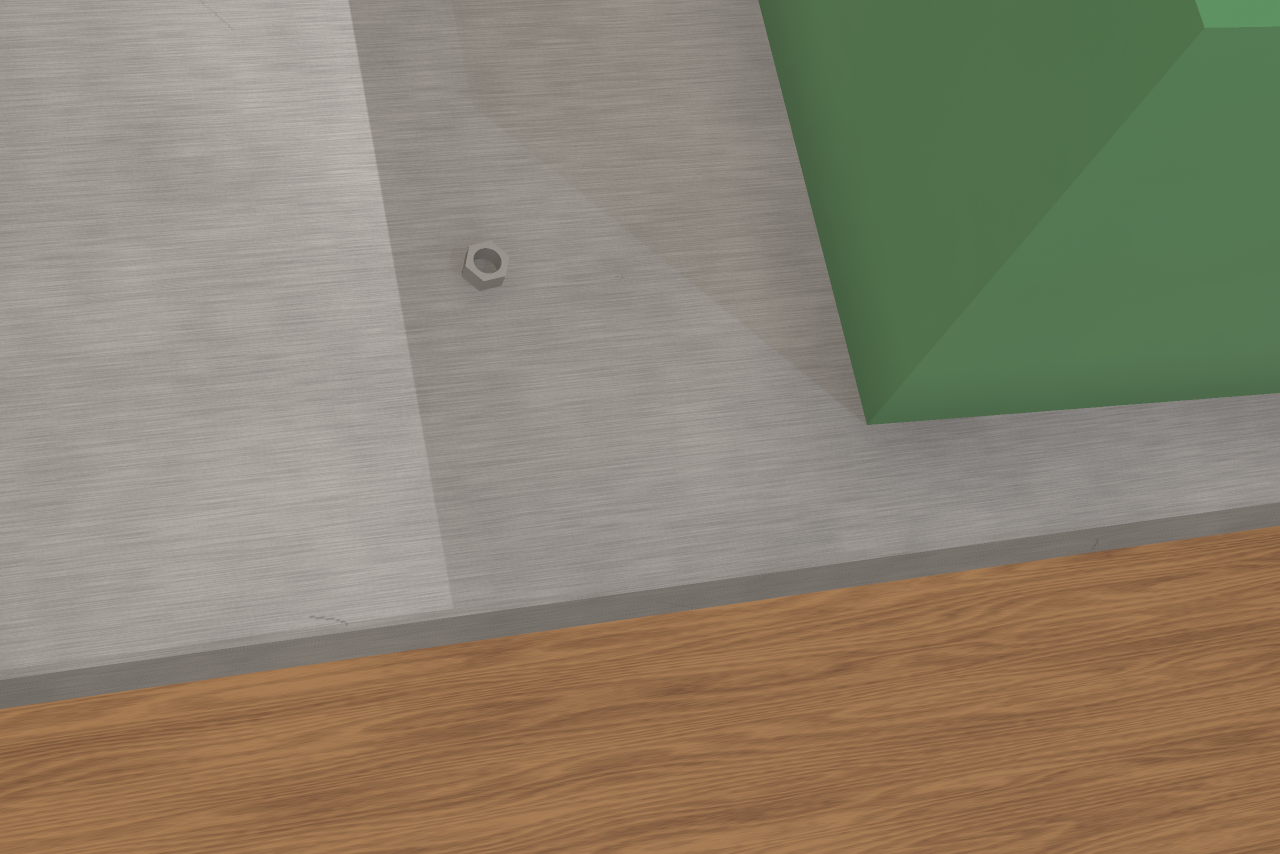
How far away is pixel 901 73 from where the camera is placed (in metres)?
0.65

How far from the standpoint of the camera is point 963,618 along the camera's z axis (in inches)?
55.57

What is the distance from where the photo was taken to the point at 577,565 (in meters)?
0.65

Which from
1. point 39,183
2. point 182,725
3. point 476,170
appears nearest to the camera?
point 39,183

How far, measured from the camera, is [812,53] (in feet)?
2.34

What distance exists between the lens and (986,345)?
0.65 m

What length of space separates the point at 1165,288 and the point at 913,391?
0.08 meters

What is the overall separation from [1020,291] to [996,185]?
3.5 centimetres

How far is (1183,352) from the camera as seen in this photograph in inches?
27.18

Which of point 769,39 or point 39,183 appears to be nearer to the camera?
point 39,183

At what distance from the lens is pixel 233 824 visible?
48.52 inches

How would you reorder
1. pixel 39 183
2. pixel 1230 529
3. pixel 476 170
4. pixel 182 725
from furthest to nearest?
pixel 182 725
pixel 1230 529
pixel 476 170
pixel 39 183

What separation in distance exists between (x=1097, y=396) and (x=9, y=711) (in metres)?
0.74

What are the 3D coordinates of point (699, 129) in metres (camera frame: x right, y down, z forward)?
(0.020, -0.099, 0.725)

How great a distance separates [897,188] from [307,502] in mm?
200

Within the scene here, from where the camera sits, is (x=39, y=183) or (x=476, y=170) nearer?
(x=39, y=183)

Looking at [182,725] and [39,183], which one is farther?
[182,725]

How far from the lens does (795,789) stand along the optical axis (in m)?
1.33

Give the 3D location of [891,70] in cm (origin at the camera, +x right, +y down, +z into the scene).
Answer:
(7.6, -10.7, 65.9)

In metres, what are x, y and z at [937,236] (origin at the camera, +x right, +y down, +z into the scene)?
(0.087, -0.056, 0.638)

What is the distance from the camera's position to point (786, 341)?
0.70 meters

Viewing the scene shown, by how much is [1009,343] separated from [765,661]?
72.8 centimetres

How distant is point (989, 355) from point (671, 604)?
0.12 meters
